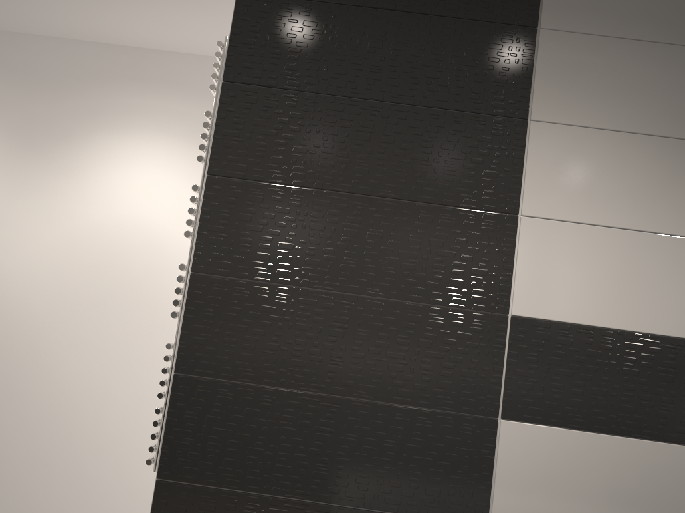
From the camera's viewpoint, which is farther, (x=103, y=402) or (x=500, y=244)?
(x=103, y=402)

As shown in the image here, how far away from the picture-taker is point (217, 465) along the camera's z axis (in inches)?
62.5

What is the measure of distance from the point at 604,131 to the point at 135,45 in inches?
90.8

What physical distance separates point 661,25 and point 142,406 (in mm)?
2564

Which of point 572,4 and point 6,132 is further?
point 6,132

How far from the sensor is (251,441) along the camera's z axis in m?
1.60

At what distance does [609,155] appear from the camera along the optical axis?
5.51ft

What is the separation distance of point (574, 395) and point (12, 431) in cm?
251

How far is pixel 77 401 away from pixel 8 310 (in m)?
0.55

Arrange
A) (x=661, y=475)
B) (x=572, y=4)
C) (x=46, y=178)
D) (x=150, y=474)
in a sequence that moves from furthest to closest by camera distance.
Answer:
(x=46, y=178), (x=150, y=474), (x=572, y=4), (x=661, y=475)

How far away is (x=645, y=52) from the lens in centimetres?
172

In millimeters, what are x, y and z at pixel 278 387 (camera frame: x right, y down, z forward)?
(-174, 412, 1618)

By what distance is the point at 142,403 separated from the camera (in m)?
2.78

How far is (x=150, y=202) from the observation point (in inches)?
114

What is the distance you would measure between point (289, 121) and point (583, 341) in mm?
1021

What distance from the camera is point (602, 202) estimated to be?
166 centimetres

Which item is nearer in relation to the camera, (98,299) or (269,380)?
(269,380)

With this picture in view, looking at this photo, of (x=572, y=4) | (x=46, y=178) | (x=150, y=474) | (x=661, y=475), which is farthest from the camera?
(x=46, y=178)

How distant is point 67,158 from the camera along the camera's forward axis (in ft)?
9.61

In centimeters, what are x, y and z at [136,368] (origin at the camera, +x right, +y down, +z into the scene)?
(-97, 62, 280)

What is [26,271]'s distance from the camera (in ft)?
9.39

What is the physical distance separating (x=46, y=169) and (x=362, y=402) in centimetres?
216

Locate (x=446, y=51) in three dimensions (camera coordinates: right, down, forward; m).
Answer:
(0.30, -0.54, 1.72)
